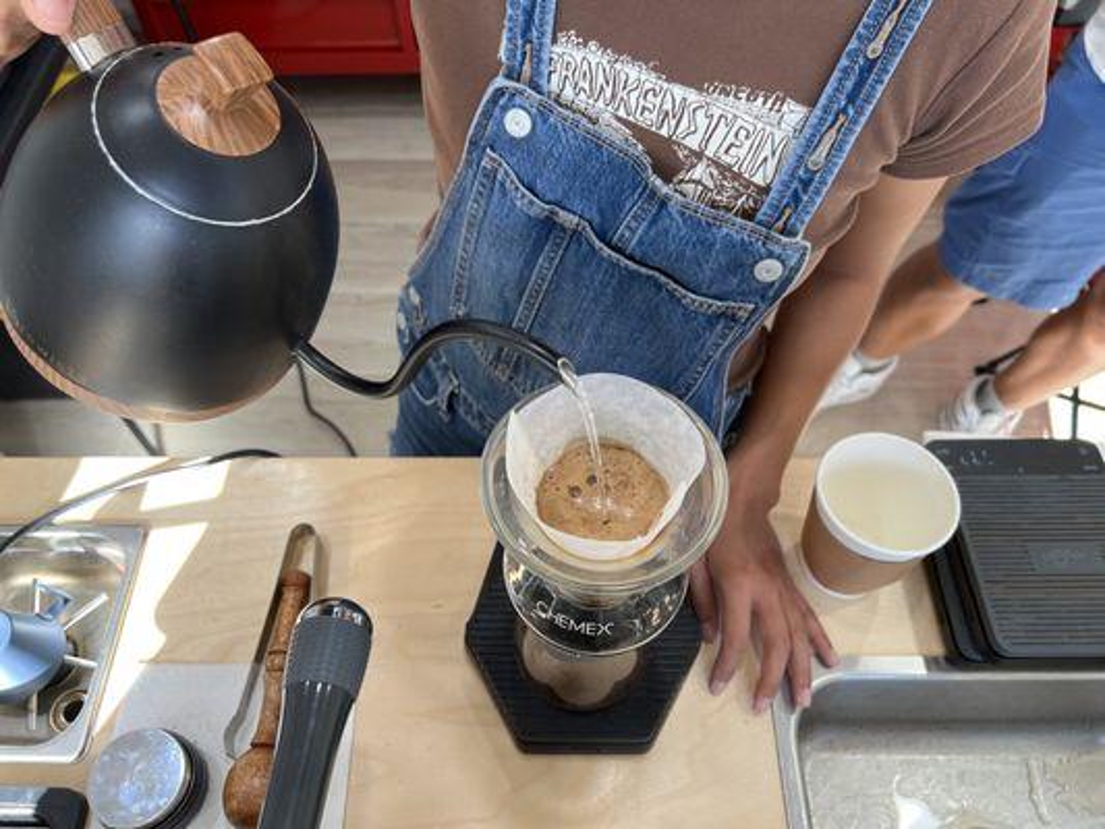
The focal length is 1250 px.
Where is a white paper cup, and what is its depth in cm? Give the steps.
Position in the image: (875, 512)
Opposite edges: (817, 583), (927, 450)
Size in pixels = √((927 − 817)² + (583 − 450)²) = 173 px
Physical size ≈ 11.7 cm
Depth = focal length × physical size / size in pixels = 1250 × 11.7 / 173 = 84.5 cm
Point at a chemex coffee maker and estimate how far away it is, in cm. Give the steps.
Position in the image: (589, 618)
Opposite edges: (540, 751), (668, 398)
Size in pixels = √((668 − 540)² + (751 − 398)²) = 375 px
Physical size ≈ 23.4 cm
Depth = focal length × physical size / size in pixels = 1250 × 23.4 / 375 = 78.0 cm
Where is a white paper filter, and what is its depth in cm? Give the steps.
Position in the image: (614, 425)
Opposite edges: (506, 450), (703, 448)
Size in pixels = √((703 − 506)² + (450 − 448)²) = 197 px
Physical size ≈ 11.1 cm
Depth = focal length × physical size / size in pixels = 1250 × 11.1 / 197 = 70.4 cm
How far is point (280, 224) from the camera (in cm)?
61.2
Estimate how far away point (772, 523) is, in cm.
89.6
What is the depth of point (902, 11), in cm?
69.5
